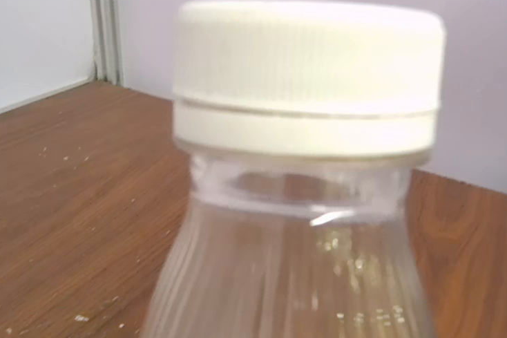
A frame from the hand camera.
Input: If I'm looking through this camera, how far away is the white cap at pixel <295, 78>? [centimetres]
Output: 5.9 cm.
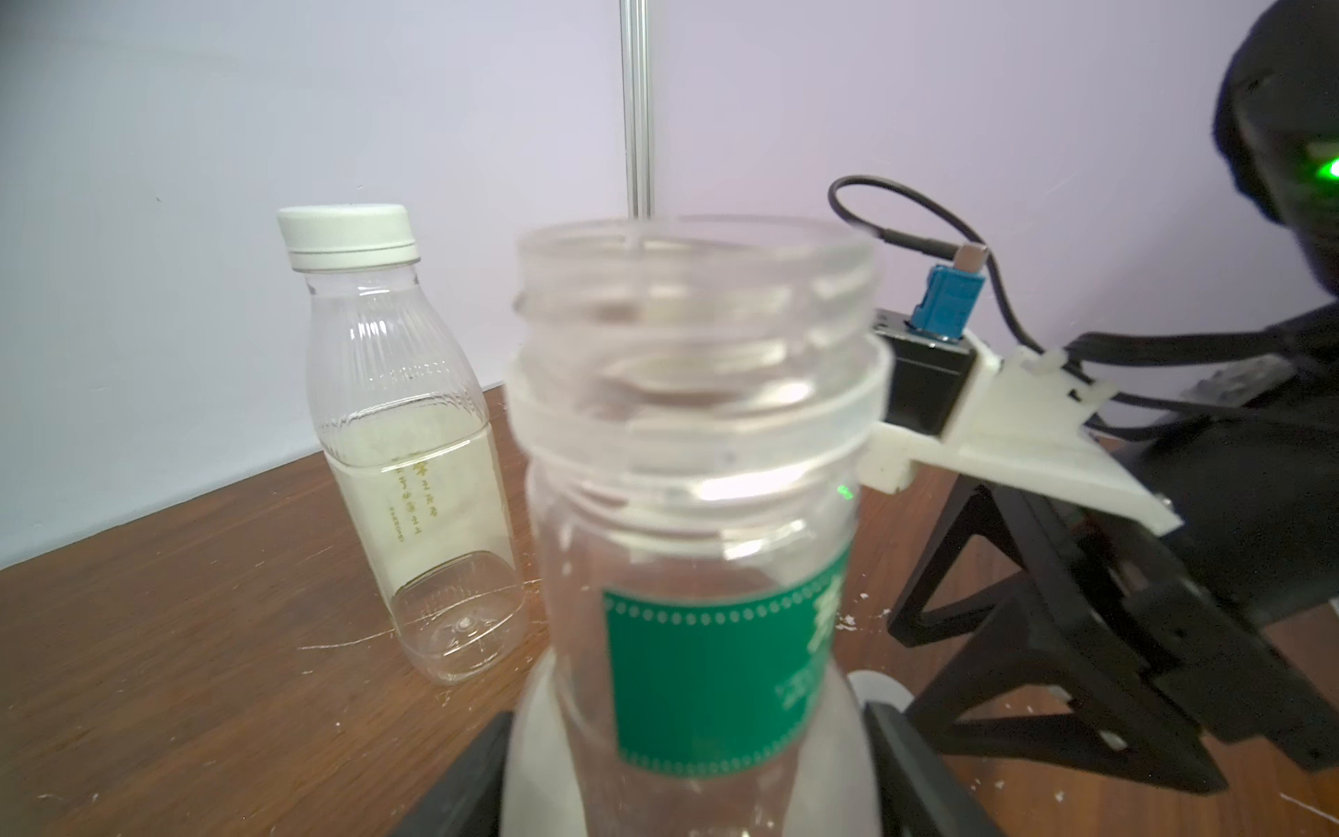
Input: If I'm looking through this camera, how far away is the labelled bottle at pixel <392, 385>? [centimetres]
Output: 17.9 cm.
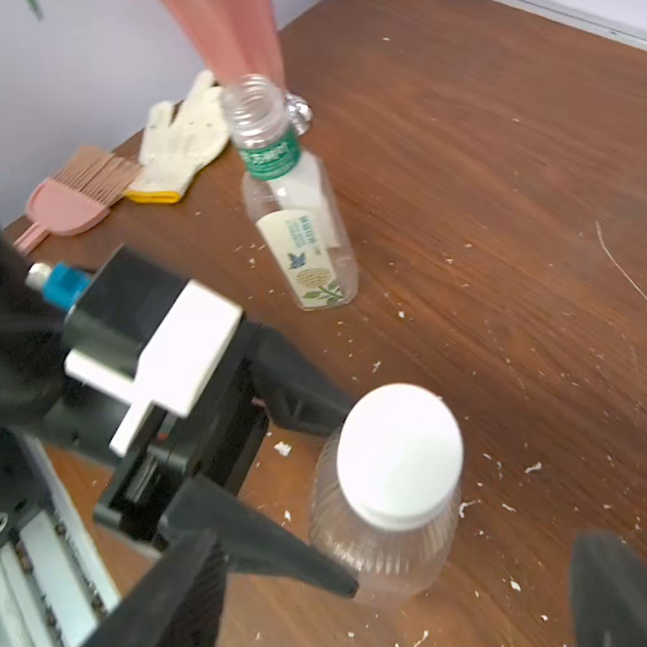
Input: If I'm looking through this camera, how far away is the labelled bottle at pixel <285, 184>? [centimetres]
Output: 38.3 cm.
